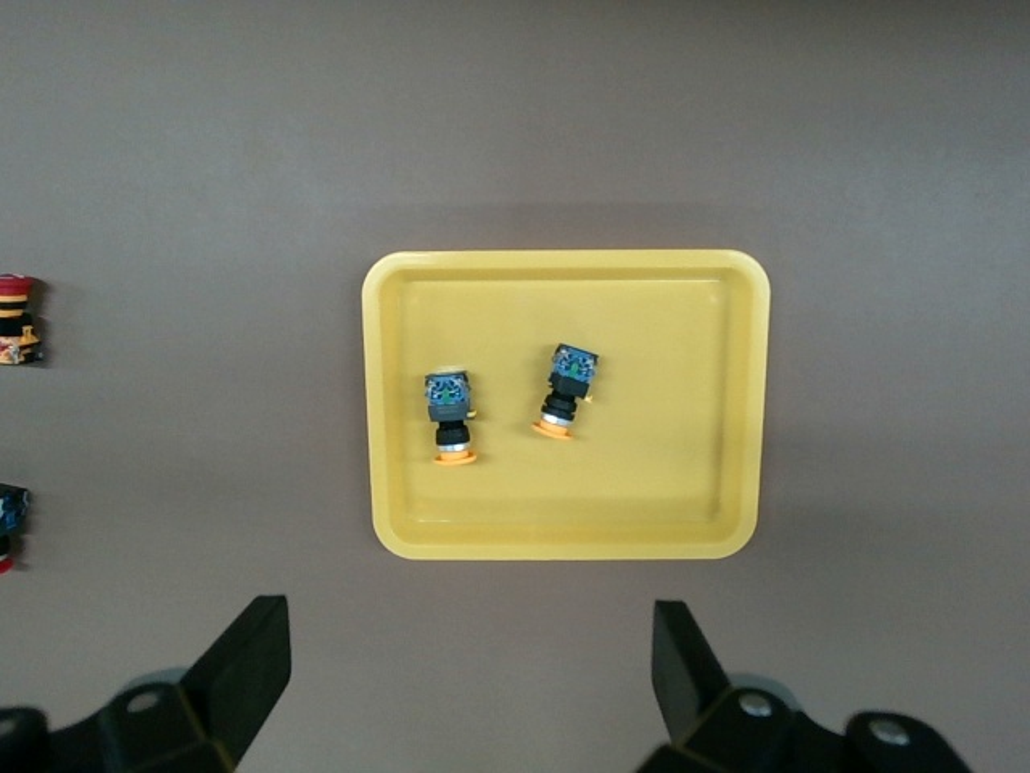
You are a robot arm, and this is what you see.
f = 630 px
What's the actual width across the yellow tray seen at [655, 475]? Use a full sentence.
Edge to edge, the yellow tray seen at [655, 475] spans 33.3 cm.
